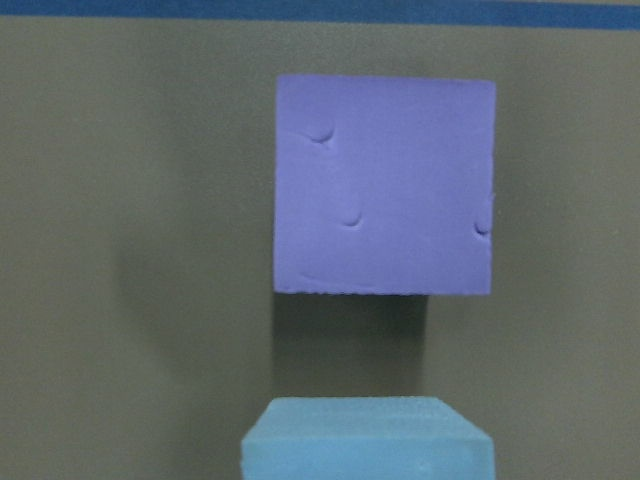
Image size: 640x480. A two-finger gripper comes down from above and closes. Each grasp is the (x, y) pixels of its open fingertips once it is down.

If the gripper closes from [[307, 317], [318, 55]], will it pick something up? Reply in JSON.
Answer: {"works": true}

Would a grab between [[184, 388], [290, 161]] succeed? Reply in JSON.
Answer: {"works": false, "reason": "finger_hits_object"}

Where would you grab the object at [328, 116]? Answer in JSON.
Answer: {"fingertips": [[245, 208], [495, 174]]}

